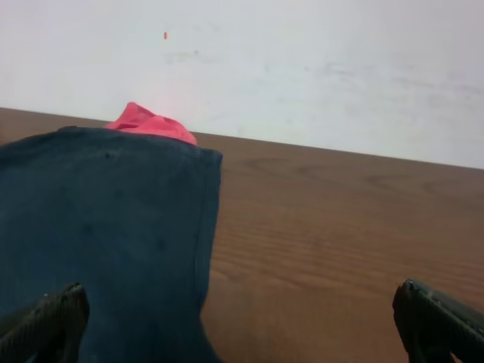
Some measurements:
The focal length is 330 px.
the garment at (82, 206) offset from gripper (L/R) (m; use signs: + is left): +0.148
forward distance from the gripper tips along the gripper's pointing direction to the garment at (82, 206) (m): 0.188
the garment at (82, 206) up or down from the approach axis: down
